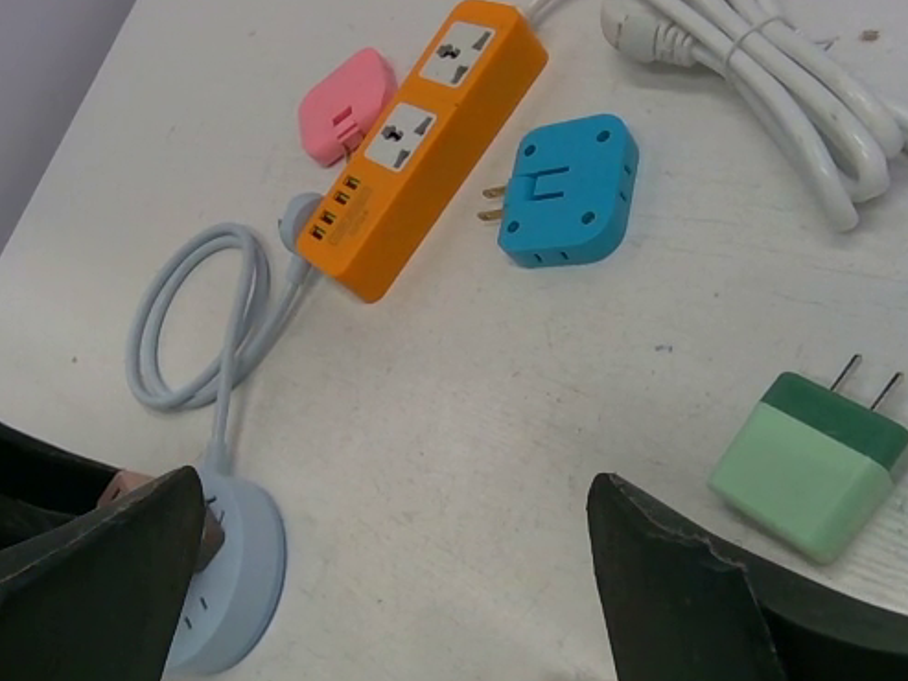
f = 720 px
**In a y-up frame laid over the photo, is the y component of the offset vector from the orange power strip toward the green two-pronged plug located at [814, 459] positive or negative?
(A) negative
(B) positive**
(A)

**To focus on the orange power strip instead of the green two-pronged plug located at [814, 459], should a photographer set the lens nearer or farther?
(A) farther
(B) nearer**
(A)

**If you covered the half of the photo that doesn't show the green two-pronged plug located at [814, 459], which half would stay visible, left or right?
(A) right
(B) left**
(A)

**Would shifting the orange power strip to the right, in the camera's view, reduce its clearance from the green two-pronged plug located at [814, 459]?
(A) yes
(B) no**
(A)

